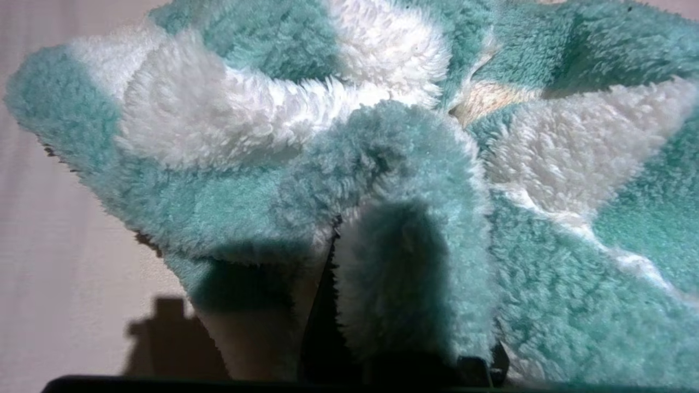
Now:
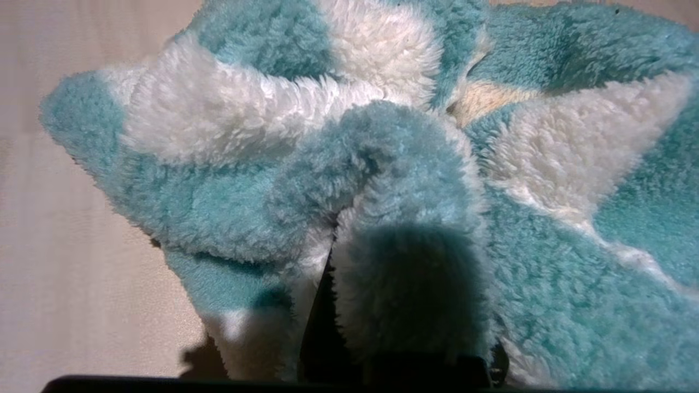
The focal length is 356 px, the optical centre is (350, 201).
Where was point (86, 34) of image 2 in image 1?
out of view
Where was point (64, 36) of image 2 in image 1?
out of view
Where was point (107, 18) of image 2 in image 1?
out of view
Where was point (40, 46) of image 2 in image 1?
out of view
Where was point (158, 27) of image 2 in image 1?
out of view
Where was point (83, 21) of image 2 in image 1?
out of view
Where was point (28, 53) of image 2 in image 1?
out of view
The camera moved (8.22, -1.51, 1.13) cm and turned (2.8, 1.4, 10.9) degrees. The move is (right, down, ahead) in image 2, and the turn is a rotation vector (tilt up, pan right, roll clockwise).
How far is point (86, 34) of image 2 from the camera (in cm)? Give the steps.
Same point in image 1: out of view, so can't triangulate
Depth by eye ≈ 14.8 cm
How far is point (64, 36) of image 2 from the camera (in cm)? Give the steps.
Same point in image 1: out of view, so can't triangulate
Depth by eye ≈ 14.6 cm
